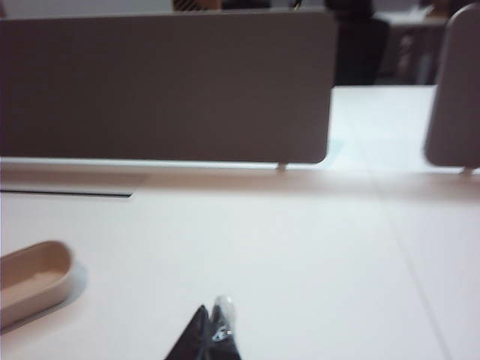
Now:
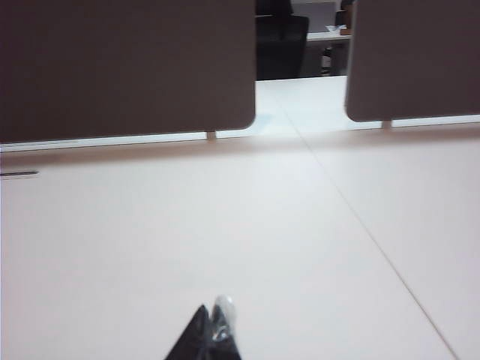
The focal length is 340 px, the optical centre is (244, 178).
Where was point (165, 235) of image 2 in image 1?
[238, 292]
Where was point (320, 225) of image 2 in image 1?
[382, 304]
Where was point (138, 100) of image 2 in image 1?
[218, 133]
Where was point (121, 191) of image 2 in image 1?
[200, 230]
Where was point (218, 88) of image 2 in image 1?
[294, 126]
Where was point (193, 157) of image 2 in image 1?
[264, 193]
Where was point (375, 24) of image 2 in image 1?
[468, 74]
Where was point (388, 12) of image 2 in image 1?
out of view
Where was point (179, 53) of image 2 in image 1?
[260, 94]
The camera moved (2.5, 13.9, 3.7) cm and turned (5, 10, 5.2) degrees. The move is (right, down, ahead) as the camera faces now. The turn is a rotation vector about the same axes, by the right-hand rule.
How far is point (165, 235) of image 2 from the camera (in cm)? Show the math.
In image 1: (238, 292)
Lens distortion: small
Corrected for the turn = (238, 292) rotated by (-5, -10, -5.2) degrees = (189, 331)
Shift in y = 331 − 235 = 96 px
Pixels from centre = 331 − 178 = 153 px
Depth = (focal length × move down − pixels from centre × move ahead) ÷ shift = (340 × 13.9 − 153 × 3.7) ÷ 96 = (4726 − 566.1) ÷ 96 = 4159.9 ÷ 96 = 43.3 cm
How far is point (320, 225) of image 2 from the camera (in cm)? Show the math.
In image 1: (382, 304)
Lens distortion: small
Corrected for the turn = (382, 304) rotated by (-5, -10, -5.2) degrees = (332, 320)
Shift in y = 320 − 225 = 95 px
Pixels from centre = 320 − 178 = 142 px
Depth = (focal length × move down − pixels from centre × move ahead) ÷ shift = (340 × 13.9 − 142 × 3.7) ÷ 95 = (4726 − 525.4) ÷ 95 = 4200.6 ÷ 95 = 44.2 cm
